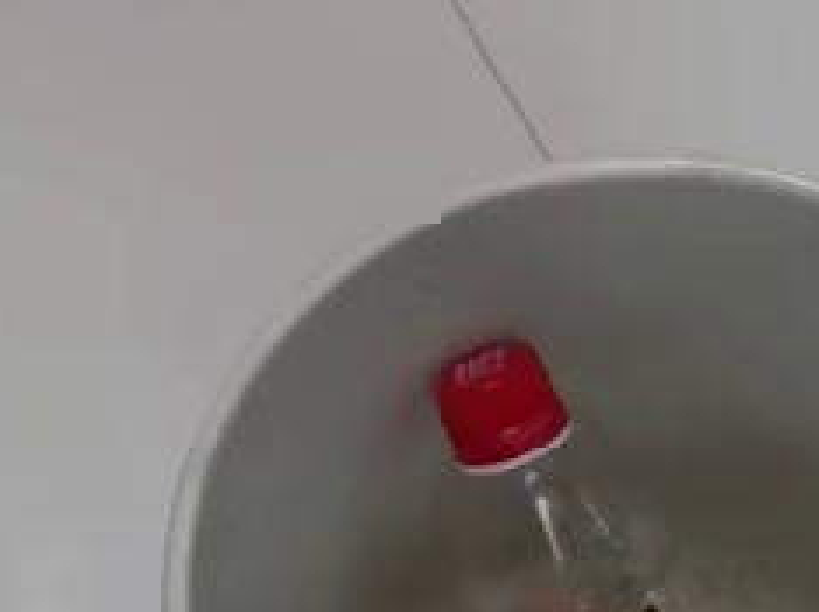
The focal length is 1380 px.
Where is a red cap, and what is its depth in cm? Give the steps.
Pixel: (505, 396)
Edge pixels: (442, 420), (552, 384)
Apparent span = √((552 - 442)² + (420 - 384)²) = 116 px
Actual span ≈ 3.1 cm
Distance = focal length × actual span / apparent span = 1380 × 3.1 / 116 = 36.9 cm
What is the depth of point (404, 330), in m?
0.357
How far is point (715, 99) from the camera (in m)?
0.622
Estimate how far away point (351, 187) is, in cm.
62.8
